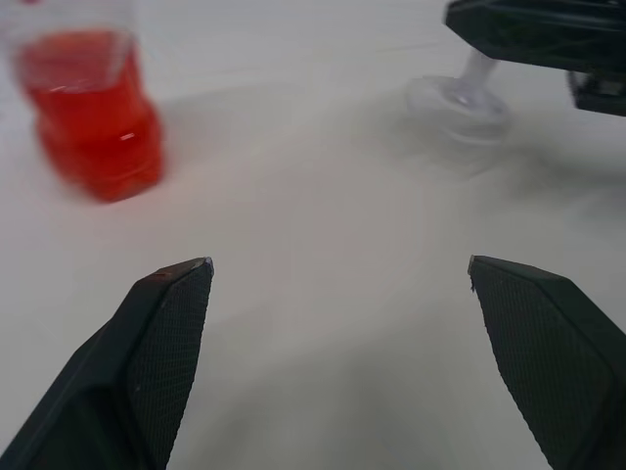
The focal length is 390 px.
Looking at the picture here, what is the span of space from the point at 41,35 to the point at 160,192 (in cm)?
8.3

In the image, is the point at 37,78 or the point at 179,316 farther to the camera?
the point at 37,78

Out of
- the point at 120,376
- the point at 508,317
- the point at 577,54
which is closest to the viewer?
the point at 120,376

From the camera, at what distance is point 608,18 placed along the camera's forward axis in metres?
0.14

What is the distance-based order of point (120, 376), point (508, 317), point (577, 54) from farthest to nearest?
1. point (577, 54)
2. point (508, 317)
3. point (120, 376)

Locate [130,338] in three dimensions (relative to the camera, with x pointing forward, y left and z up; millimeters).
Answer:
(63, 30, -17)

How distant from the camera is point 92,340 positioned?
0.07 m

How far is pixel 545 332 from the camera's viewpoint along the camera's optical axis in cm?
7.2

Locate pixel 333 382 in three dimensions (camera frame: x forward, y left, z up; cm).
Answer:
(11.7, -0.6, -4.4)

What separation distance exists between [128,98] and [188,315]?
0.14 m

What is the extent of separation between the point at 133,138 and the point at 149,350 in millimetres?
153

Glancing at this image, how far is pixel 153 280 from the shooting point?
0.255 feet

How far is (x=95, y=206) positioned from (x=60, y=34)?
0.258 feet

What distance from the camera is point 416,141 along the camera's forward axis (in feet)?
0.84

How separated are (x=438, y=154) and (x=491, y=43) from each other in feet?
0.32

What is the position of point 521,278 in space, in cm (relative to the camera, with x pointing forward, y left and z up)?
(8.0, -4.4, -0.9)

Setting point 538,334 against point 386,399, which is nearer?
point 538,334

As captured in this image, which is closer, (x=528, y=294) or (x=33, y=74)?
(x=528, y=294)

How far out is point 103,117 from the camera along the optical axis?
172 mm

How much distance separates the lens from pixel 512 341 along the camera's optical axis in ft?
0.27

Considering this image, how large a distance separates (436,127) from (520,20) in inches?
4.62

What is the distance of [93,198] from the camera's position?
7.85 inches

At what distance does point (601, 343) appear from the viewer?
2.42 inches
